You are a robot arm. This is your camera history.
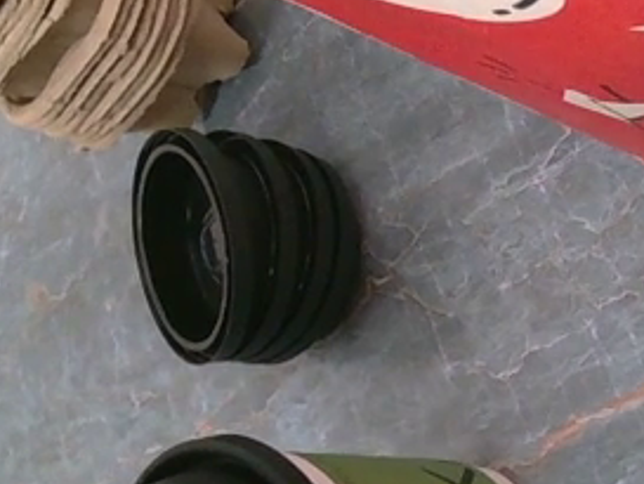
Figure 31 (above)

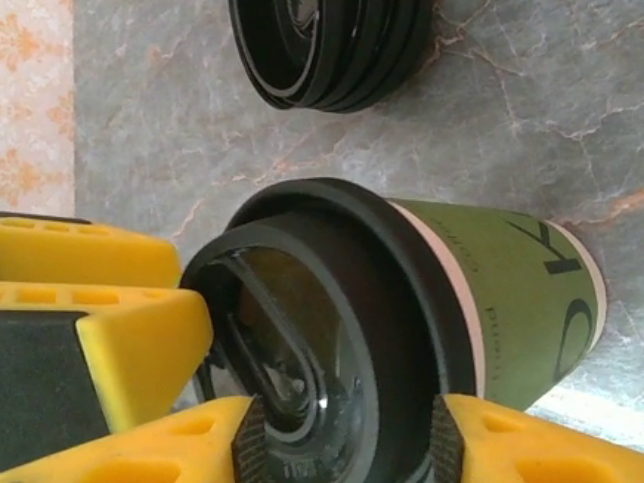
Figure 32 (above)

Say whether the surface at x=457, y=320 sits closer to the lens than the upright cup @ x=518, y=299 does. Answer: yep
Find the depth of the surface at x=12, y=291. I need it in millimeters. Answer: 130
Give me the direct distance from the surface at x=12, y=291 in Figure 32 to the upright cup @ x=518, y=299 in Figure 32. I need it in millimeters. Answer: 119
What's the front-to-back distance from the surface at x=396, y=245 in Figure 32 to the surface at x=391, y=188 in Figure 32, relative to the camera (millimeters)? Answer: 151
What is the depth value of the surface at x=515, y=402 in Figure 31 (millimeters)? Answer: 315
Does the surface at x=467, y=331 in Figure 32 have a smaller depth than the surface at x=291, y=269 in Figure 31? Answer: yep
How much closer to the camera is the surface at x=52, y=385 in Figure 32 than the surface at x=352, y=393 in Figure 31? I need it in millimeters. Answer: 255
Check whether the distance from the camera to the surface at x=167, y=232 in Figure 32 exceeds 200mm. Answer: yep
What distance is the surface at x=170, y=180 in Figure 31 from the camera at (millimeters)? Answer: 387
